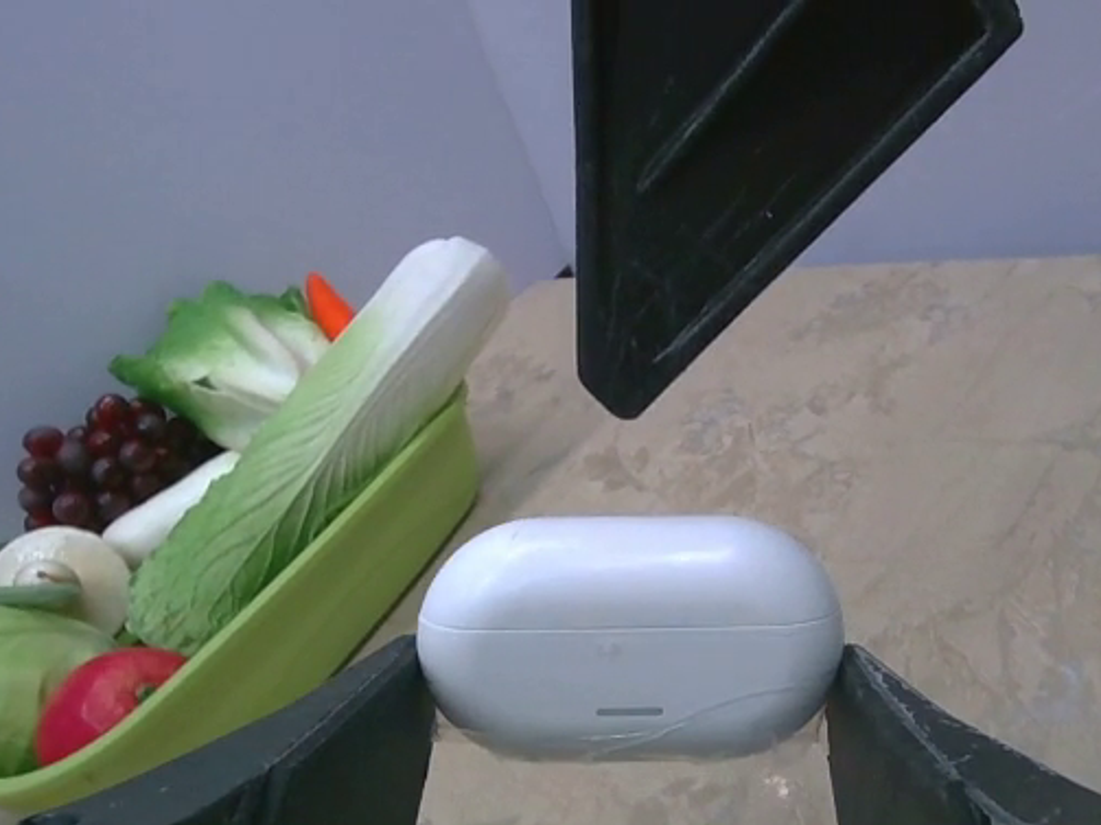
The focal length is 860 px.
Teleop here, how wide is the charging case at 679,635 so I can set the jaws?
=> 0.036 m, roughly.
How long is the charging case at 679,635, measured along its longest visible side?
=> I make the charging case at 679,635 about 0.064 m.
